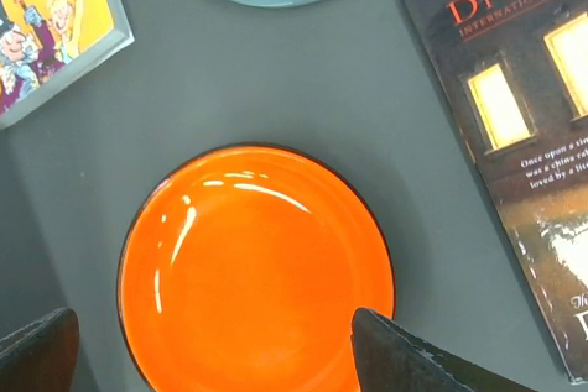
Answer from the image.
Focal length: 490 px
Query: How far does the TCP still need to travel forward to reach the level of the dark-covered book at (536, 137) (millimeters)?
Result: 90 millimeters
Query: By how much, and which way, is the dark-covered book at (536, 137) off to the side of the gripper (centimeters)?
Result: Right 13.7 centimeters
